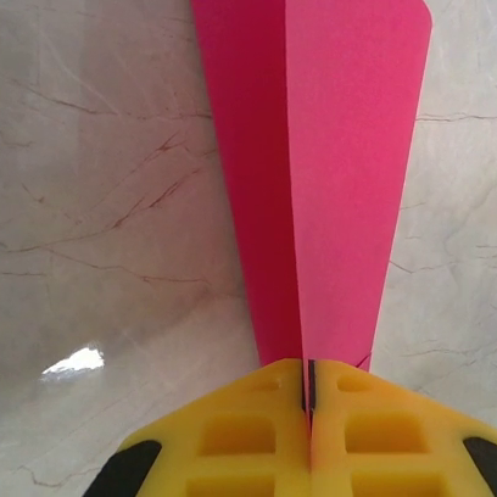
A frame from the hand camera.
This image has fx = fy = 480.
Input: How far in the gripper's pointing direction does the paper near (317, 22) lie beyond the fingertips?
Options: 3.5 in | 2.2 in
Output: 2.2 in
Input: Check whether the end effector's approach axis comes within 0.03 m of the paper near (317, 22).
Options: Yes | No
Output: No
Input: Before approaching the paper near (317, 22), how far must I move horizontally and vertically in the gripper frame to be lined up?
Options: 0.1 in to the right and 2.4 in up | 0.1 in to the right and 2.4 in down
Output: 0.1 in to the right and 2.4 in up
